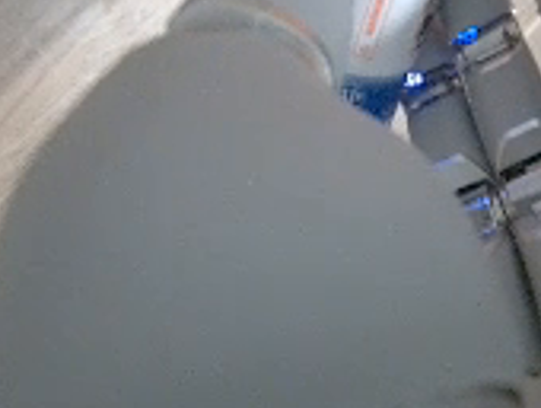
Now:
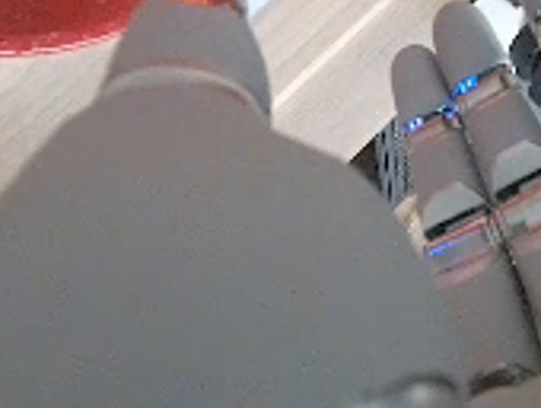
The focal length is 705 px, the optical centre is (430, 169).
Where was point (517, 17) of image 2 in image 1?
out of view
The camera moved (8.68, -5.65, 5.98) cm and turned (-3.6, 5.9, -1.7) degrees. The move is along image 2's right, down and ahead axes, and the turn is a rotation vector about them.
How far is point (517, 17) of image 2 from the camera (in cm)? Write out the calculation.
Match in image 1: out of view, so can't triangulate
Estimated depth ≈ 57.6 cm
